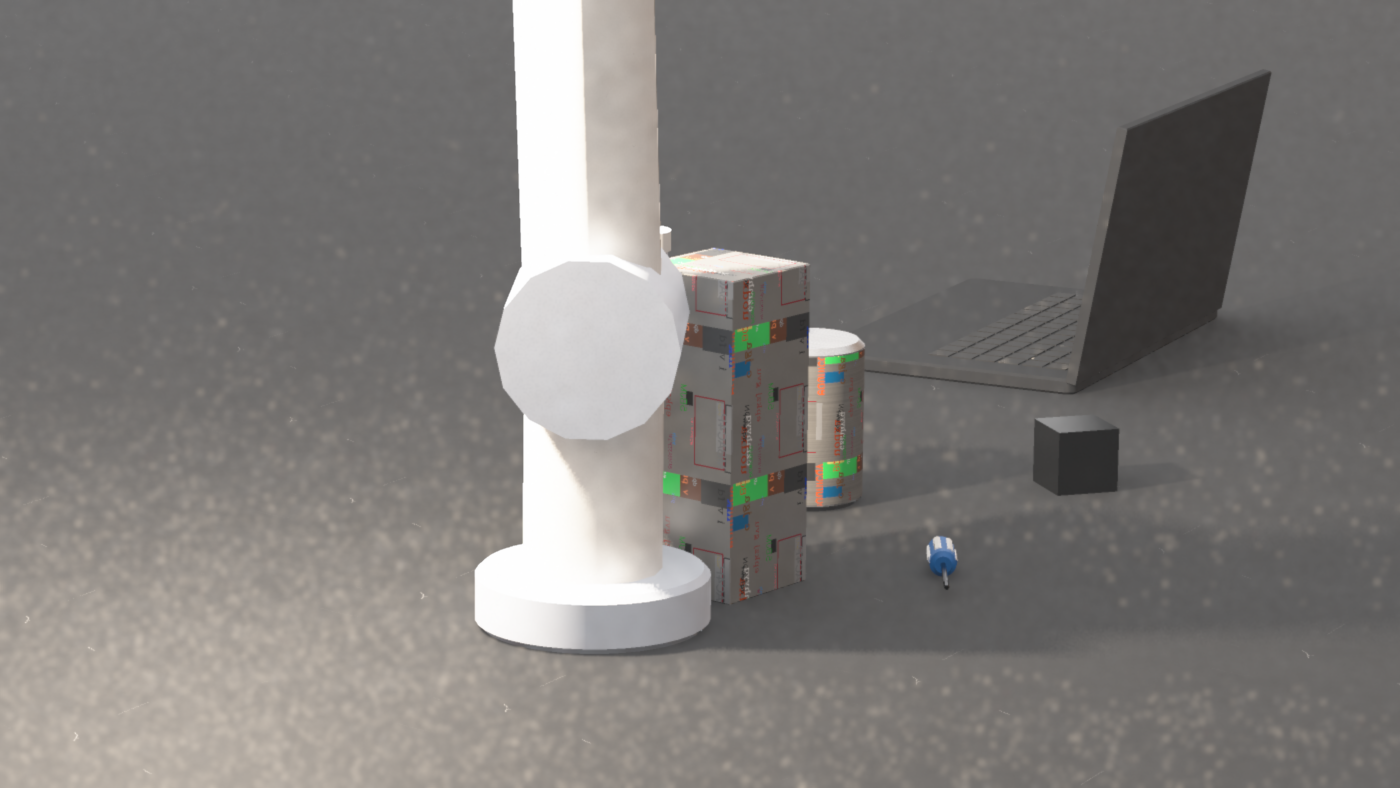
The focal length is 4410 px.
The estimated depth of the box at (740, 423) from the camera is 8.8 feet.
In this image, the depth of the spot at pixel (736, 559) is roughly 8.8 feet.
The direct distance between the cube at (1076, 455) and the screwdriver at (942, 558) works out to 0.8 feet.
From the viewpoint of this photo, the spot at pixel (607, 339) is 8.4 feet away.
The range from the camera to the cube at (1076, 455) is 9.7 feet.
